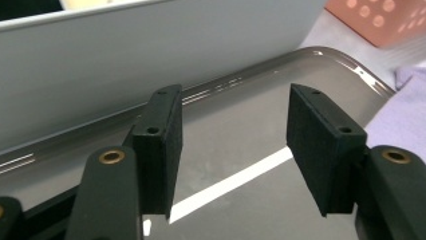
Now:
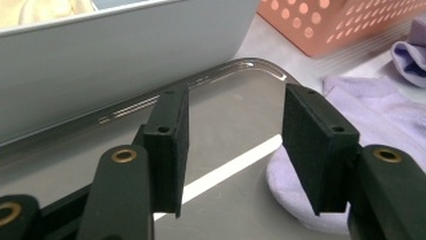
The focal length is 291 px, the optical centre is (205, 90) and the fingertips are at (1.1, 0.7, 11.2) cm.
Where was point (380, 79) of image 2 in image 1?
out of view
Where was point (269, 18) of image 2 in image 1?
[332, 8]
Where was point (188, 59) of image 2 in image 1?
[253, 47]
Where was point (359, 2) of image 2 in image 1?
out of view
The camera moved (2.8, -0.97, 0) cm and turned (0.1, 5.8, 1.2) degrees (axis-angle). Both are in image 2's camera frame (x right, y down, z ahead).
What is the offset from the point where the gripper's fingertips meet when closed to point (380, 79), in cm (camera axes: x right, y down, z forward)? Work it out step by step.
Same point in image 1: out of view, so can't triangulate
Estimated depth ≈ 25.1 cm
Right of the camera = (x - centre x) * depth / focal length = (380 - 205) * 25.1 / 291 = 15.1 cm
Down from the camera = (y - centre y) * depth / focal length = (79 - 90) * 25.1 / 291 = -0.9 cm
From the fingertips = (right, down, depth) - fingertips = (15.1, -0.9, 25.1) - (1.1, 0.7, 11.2) = (14.0, -1.6, 13.9) cm
Between the fingers? no
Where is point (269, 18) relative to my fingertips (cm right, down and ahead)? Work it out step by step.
Same point in image 1: (332, 8)
Lens distortion: small
Corrected for the turn = (332, 8) rotated by (-0.1, -5.8, -1.2) degrees = (297, 9)
Disparity in x = 297 - 269 = 28 px
Pixels from centre = 297 - 205 = 92 px
Depth = (focal length * move right - pixels from centre * move ahead) / disparity = (291 * 2.8 - 92 * 0) / 28 = (814.8 - 0) / 28 = 814.8 / 28 = 29.1 cm
Right of the camera = (x - centre x) * depth / focal length = (269 - 205) * 29.1 / 291 = 6.4 cm
Down from the camera = (y - centre y) * depth / focal length = (18 - 90) * 29.1 / 291 = -7.2 cm
From the fingertips = (right, down, depth) - fingertips = (6.4, -7.2, 29.1) - (1.1, 0.7, 11.2) = (5.3, -7.9, 17.9) cm
Between the fingers? no
